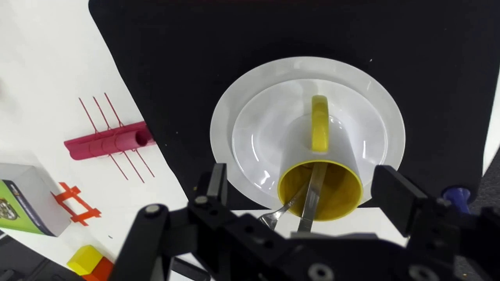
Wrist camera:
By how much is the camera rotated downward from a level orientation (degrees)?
54

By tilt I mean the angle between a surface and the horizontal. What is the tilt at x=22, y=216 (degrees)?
2

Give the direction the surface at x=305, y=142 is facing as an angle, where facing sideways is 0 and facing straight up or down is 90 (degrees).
1

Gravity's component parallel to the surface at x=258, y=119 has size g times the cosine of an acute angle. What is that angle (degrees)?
70

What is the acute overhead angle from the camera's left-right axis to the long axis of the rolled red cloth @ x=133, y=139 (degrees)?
19

